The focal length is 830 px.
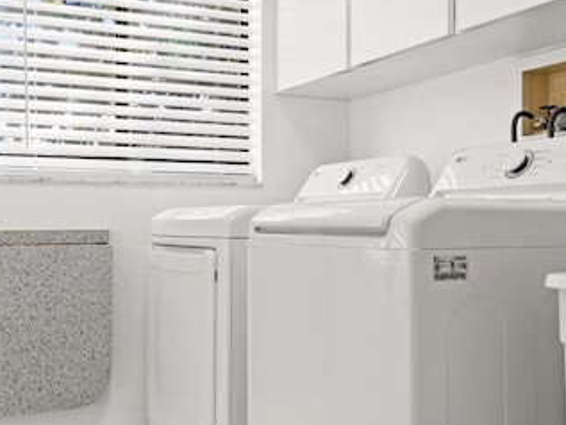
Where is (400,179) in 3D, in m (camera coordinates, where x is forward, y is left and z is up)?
(2.44, -0.35, 0.10)

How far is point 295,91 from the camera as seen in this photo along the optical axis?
305 cm

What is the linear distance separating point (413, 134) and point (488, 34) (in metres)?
0.74

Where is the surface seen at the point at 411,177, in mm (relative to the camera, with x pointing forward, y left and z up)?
(2449, -383, 103)

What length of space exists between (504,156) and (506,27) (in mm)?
315

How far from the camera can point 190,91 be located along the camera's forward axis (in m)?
3.02

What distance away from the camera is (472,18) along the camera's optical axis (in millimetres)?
2022

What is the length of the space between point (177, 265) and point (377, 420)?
1.07 meters

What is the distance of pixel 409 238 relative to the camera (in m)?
1.43

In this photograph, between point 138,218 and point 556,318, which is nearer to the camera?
point 556,318

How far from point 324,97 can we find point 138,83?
71 cm

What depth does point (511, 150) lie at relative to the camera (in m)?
2.03

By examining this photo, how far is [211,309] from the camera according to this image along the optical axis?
221cm

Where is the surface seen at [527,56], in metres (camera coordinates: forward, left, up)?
(2.27, -0.68, 0.43)

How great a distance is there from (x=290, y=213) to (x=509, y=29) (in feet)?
2.44

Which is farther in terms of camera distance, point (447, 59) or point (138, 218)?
point (138, 218)

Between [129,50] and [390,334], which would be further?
[129,50]

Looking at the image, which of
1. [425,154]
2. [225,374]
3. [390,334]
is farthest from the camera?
[425,154]

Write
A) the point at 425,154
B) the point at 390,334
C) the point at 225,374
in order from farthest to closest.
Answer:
the point at 425,154, the point at 225,374, the point at 390,334

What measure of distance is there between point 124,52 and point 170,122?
288 millimetres

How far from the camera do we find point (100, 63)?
288 cm

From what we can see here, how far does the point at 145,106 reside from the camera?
2.96m

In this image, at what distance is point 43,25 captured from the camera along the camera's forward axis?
2795 millimetres
